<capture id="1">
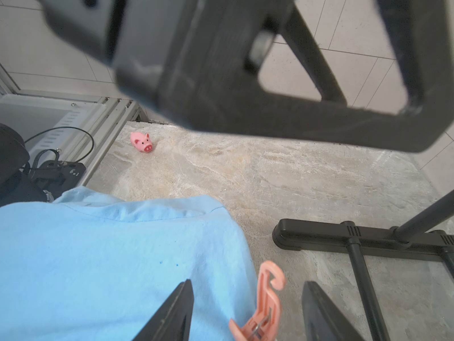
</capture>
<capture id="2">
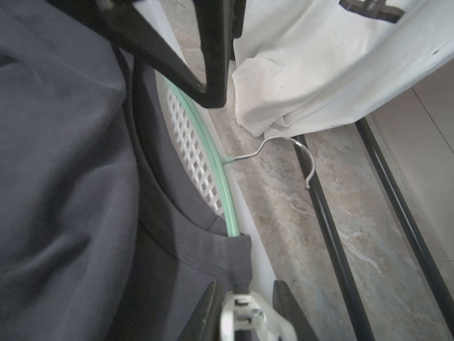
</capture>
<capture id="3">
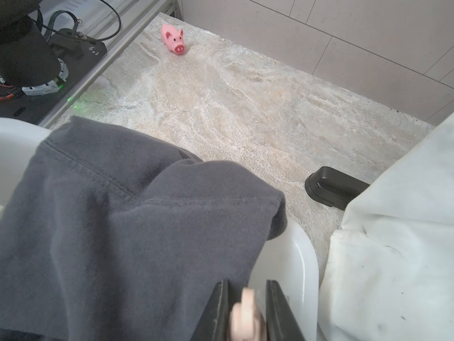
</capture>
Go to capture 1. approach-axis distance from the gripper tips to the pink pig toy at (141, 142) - 332 mm.
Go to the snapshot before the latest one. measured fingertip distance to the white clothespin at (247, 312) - 21 mm.
